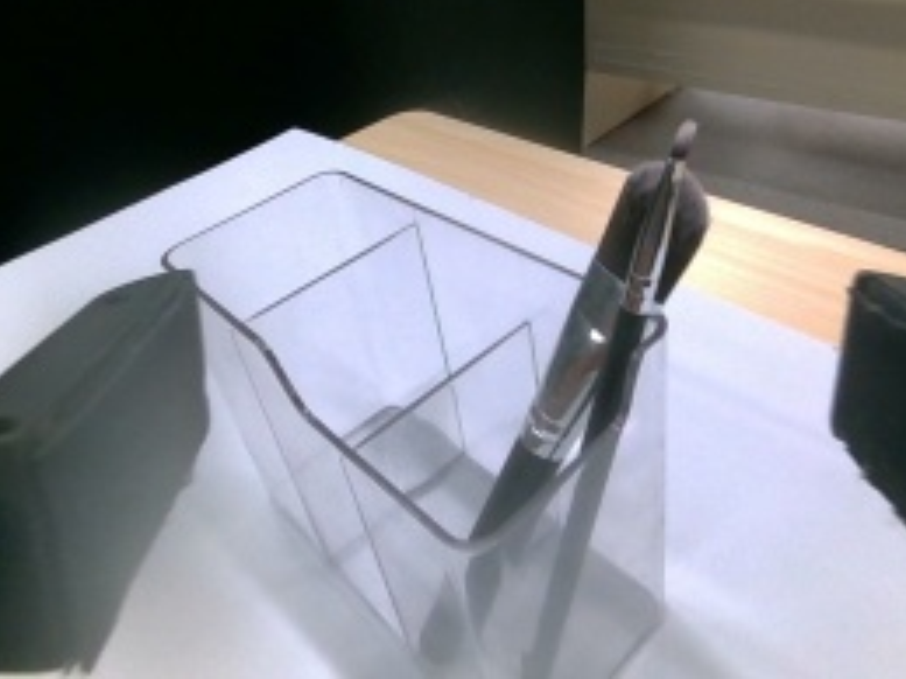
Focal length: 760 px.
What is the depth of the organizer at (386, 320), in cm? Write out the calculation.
Real span: about 15.7 cm
Edges: (274, 196), (655, 620)
Apparent span = sqrt((655 - 274)^2 + (620 - 196)^2) = 570 px
Distance = focal length * real span / apparent span = 760 * 15.7 / 570 = 20.9 cm
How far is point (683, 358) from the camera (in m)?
0.286
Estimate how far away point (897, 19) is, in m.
1.198
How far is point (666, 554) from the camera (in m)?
0.220
